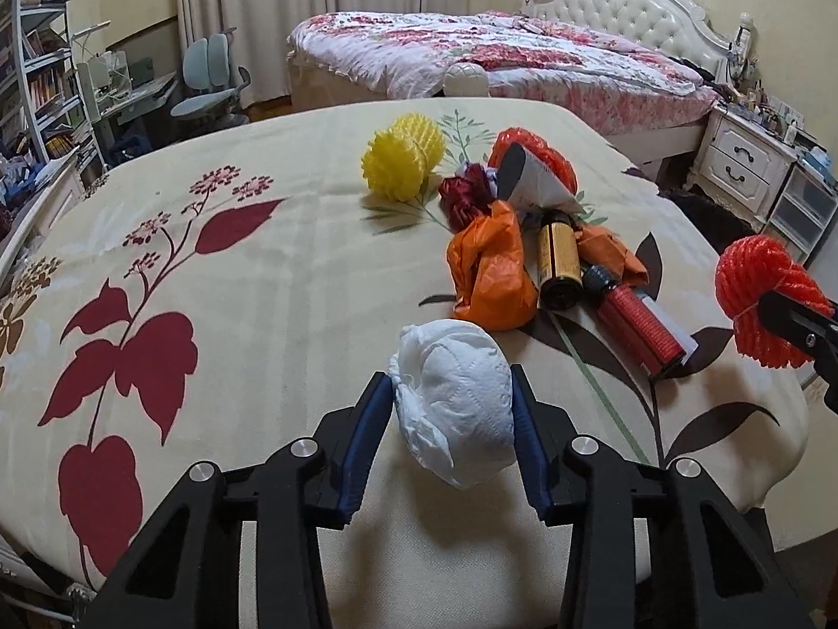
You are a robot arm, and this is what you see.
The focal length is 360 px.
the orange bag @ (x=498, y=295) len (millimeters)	55
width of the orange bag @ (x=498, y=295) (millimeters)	35
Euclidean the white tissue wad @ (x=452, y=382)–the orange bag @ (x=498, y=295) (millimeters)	63
